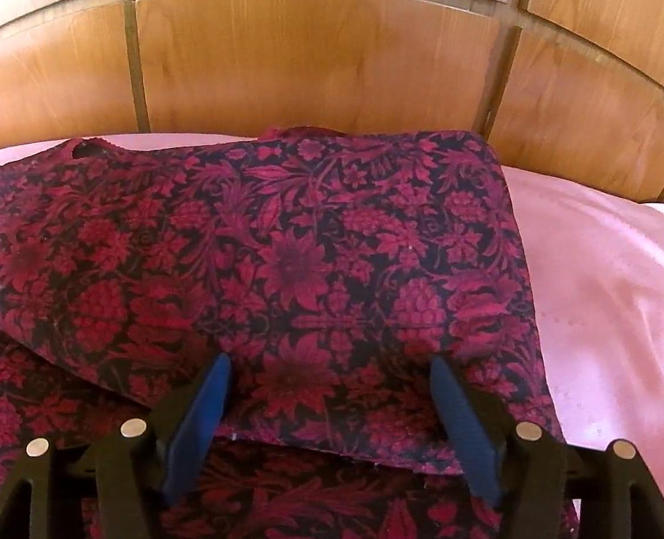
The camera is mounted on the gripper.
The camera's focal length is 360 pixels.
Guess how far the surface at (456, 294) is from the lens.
About 5.6 in from the camera.
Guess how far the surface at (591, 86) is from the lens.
About 12.3 in from the camera.
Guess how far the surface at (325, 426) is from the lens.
About 4.4 in from the camera.
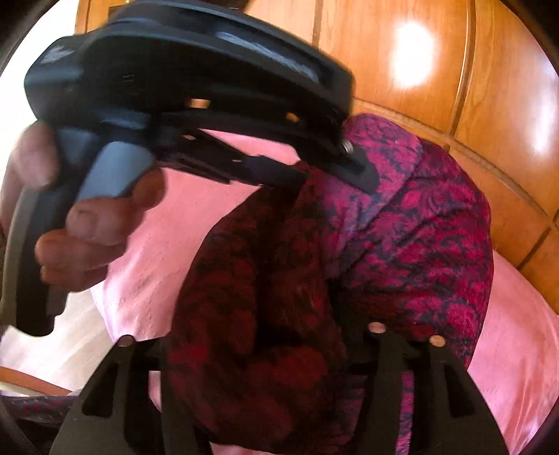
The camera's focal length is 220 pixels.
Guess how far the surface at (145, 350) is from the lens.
About 2.8 in from the camera.
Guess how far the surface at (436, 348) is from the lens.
About 2.4 in from the camera.
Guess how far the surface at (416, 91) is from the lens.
About 14.0 in from the camera.
